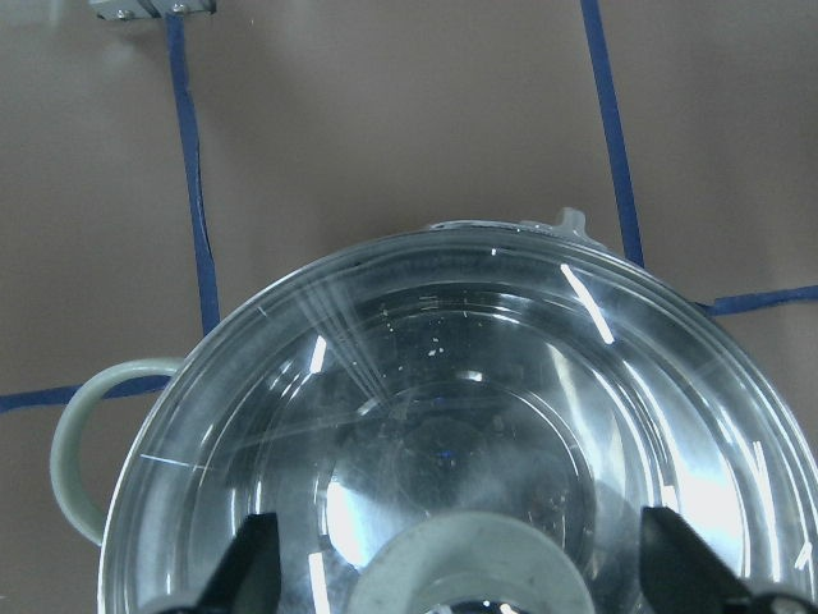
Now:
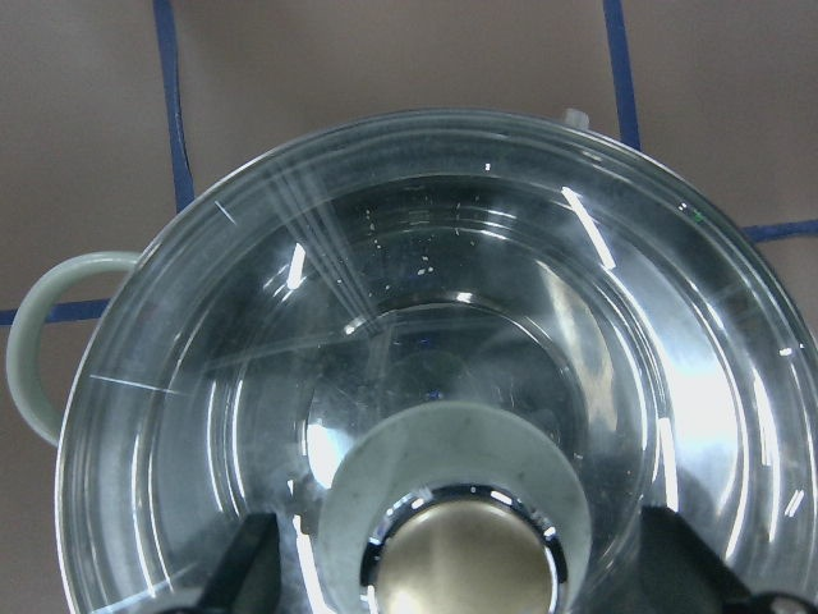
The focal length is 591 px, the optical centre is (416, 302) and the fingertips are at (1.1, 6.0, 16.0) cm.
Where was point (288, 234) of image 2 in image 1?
[313, 331]
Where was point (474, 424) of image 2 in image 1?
[486, 532]
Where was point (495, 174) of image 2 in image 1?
[500, 281]
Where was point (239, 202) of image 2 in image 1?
[273, 309]
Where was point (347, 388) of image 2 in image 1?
[363, 466]
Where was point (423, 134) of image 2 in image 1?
[433, 250]
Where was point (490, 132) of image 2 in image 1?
[493, 247]
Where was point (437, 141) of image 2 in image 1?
[446, 255]
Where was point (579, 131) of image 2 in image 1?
[575, 245]
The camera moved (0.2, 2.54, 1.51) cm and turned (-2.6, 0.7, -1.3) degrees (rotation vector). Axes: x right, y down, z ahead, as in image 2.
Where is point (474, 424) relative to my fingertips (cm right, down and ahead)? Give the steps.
In image 1: (486, 532)
Lens distortion: small
Corrected for the turn = (486, 532) rotated by (2.6, -0.7, 1.3) degrees = (473, 503)
Parallax in y = 503 - 424 = 79 px
Pixels from centre = 503 - 302 = 201 px
Depth = (focal length · move down - pixels from centre · move ahead) / parallax = (591 · 2.54 - 201 · 1.51) / 79 = (1501.14 - 303.51) / 79 = 1197.63 / 79 = 15.2 cm
Right of the camera = (x - centre x) · depth / focal length = (474 - 416) · 15.2 / 591 = 1.5 cm
Down from the camera = (y - centre y) · depth / focal length = (424 - 302) · 15.2 / 591 = 3.1 cm
Offset = (right, down, depth) - fingertips = (1.5, 3.1, 15.2) - (1.1, 6.0, 16.0) = (0.4, -2.9, -0.8) cm
Between the fingers? no
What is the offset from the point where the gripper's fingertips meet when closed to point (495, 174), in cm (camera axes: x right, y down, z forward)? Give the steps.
In image 1: (500, 281)
Lens distortion: small
Corrected for the turn = (500, 281) rotated by (2.6, -0.7, 1.3) degrees = (494, 256)
Parallax in y = 256 - 174 = 82 px
Pixels from centre = 256 - 302 = -46 px
Depth = (focal length · move down - pixels from centre · move ahead) / parallax = (591 · 2.54 - (-46) · 1.51) / 82 = (1501.14 - (-69.46)) / 82 = 1570.6 / 82 = 19.2 cm
Right of the camera = (x - centre x) · depth / focal length = (495 - 416) · 19.2 / 591 = 2.6 cm
Down from the camera = (y - centre y) · depth / focal length = (174 - 302) · 19.2 / 591 = -4.2 cm
Offset = (right, down, depth) - fingertips = (2.6, -4.2, 19.2) - (1.1, 6.0, 16.0) = (1.5, -10.2, 3.2) cm
Between the fingers? no
